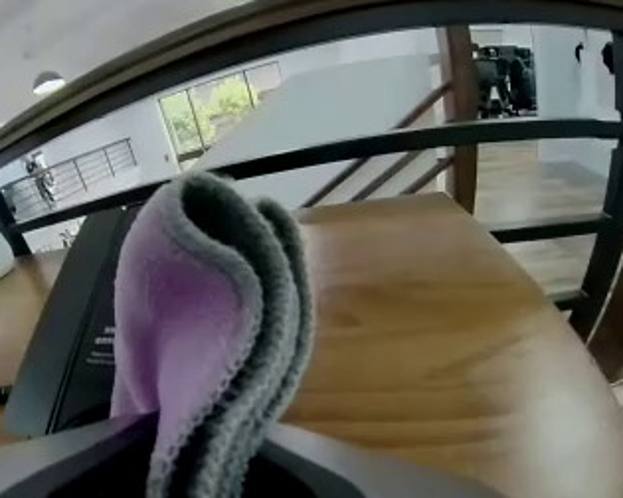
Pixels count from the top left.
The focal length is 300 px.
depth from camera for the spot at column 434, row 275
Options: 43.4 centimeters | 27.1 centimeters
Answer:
27.1 centimeters
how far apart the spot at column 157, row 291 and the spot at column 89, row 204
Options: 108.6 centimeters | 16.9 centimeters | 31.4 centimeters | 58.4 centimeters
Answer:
58.4 centimeters
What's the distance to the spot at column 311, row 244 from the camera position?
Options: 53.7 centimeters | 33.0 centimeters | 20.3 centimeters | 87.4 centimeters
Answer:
33.0 centimeters
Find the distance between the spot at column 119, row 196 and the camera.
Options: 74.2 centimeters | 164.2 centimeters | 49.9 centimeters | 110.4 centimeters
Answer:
49.9 centimeters
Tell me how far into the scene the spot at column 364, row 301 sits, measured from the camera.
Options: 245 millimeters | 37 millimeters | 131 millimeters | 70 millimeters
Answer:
245 millimeters
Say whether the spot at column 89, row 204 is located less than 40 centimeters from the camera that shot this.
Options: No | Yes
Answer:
No
